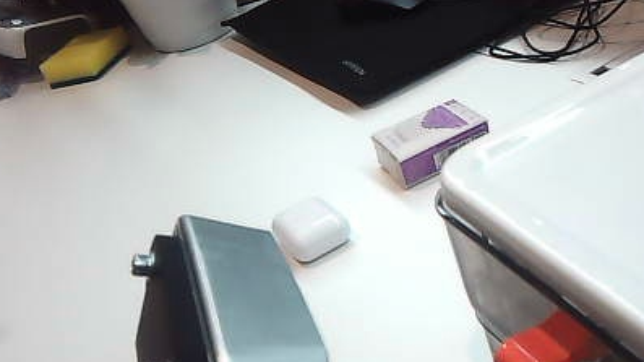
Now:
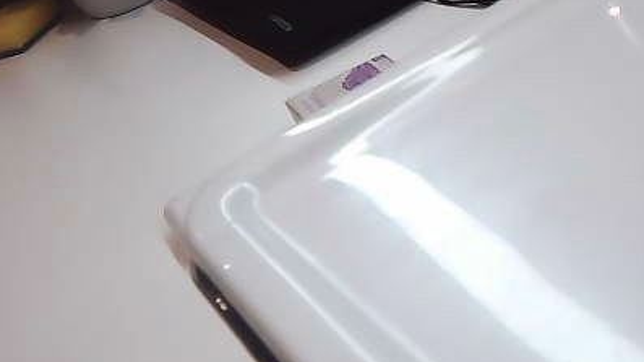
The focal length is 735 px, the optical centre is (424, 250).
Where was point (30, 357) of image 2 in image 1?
hidden
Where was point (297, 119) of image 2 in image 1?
[385, 149]
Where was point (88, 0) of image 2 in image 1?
[159, 36]
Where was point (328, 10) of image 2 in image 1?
[395, 58]
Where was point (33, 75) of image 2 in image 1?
[112, 101]
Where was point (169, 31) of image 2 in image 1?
[238, 67]
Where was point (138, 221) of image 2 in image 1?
hidden
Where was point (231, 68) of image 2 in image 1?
[305, 104]
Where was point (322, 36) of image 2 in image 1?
[391, 80]
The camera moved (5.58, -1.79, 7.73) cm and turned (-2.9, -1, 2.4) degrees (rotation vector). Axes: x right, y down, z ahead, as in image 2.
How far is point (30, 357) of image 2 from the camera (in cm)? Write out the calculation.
In image 1: hidden, so can't triangulate
Depth by eye ≈ 39.8 cm
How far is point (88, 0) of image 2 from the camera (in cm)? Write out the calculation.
In image 1: (159, 36)
Lens distortion: small
Without the rotation = (159, 36) rotated by (2.9, 1, -2.4) degrees = (160, 8)
Parallax in x = 160 − 88 = 72 px
Pixels from centre = 160 − 424 = -264 px
Depth = (focal length × move right − pixels from centre × move ahead) ÷ parallax = (735 × 5.58 − (-264) × 7.73) ÷ 72 = (4101.3 − (-2040.72)) ÷ 72 = 6142.02 ÷ 72 = 85.3 cm
